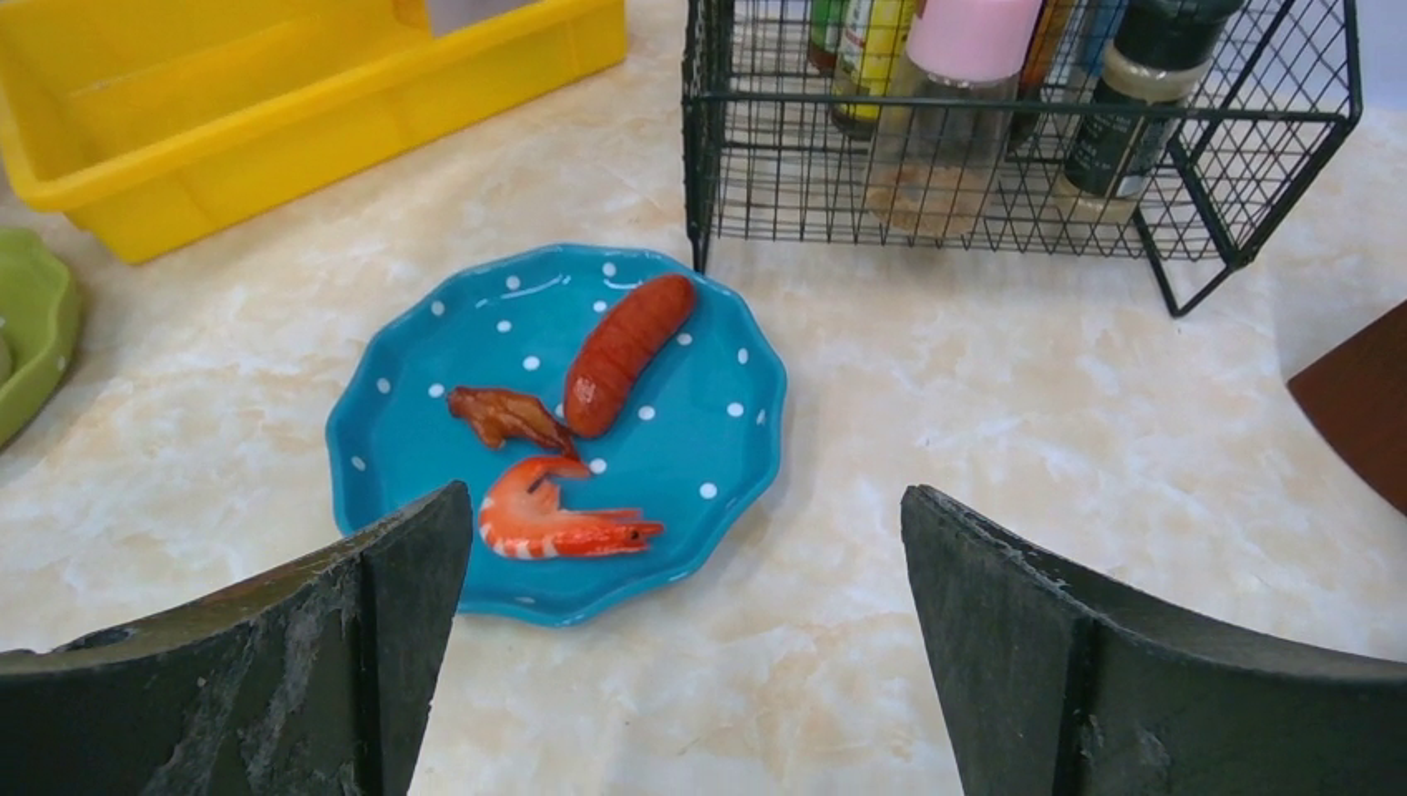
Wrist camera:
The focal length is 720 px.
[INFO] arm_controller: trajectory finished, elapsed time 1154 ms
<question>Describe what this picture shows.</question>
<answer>A blue plate with white dots holds a sausage, a shrimp and a small brown piece of food on a marbled surface, with a yellow bin and a black wire rack of bottles behind it and two dark gripper fingers in front.</answer>
<question>will need to grip the sausage at 628,352, how wide is it
Answer in centimetres. Round it.</question>
<answer>3 cm</answer>
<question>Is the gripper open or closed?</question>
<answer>It is open.</answer>
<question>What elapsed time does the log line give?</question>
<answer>1154 ms</answer>
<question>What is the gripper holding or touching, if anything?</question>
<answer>The gripper isn't holding anything.</answer>
